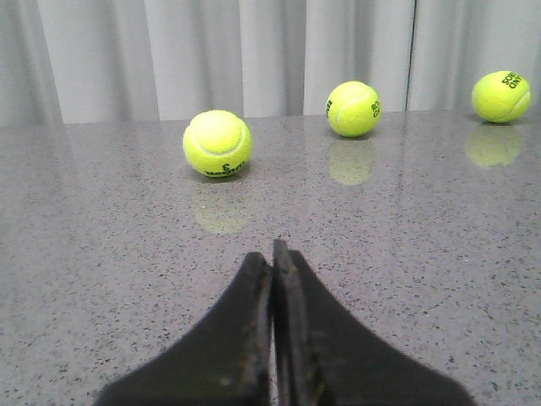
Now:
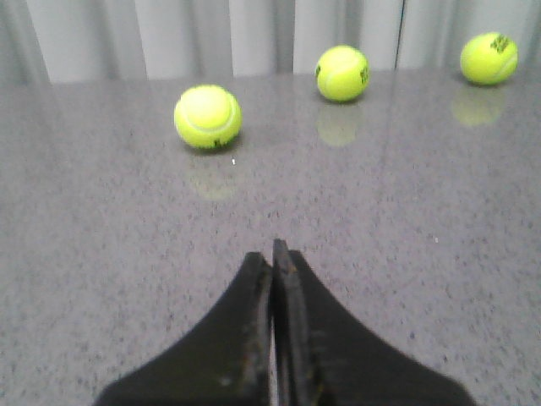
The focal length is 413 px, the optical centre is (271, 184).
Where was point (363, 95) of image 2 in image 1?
[375, 131]
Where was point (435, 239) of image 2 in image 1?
[466, 259]
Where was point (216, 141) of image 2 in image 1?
[225, 166]
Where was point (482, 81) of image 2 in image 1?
[496, 119]
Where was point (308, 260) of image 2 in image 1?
[324, 280]
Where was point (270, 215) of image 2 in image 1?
[280, 236]
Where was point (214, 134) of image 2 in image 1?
[223, 157]
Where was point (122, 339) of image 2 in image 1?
[108, 359]
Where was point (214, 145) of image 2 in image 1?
[222, 169]
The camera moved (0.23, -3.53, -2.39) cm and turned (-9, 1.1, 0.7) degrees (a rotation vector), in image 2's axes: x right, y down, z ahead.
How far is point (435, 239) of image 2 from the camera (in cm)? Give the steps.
In image 1: (466, 259)
Lens distortion: small
With the camera's turn undone = (466, 259) rotated by (9, -1.1, -0.7) degrees = (454, 191)
Parallax in y = 191 − 239 = -48 px
Pixels from centre = 191 − 184 = 7 px
Depth = (focal length × move down − pixels from centre × move ahead) / parallax = (413 × (-3.53) − 7 × (-2.39)) / (-48) = (-1457.89 − (-16.73)) / (-48) = -1441.16 / (-48) = 30.0 cm
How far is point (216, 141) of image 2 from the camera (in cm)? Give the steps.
In image 1: (225, 166)
Lens distortion: small
With the camera's turn undone = (225, 166) rotated by (9, -1.1, -0.7) degrees = (215, 101)
Parallax in y = 101 − 141 = -40 px
Pixels from centre = 101 − 184 = -83 px
Depth = (focal length × move down − pixels from centre × move ahead) / parallax = (413 × (-3.53) − (-83) × (-2.39)) / (-40) = (-1457.89 − 198.37) / (-40) = -1656.26 / (-40) = 41.4 cm
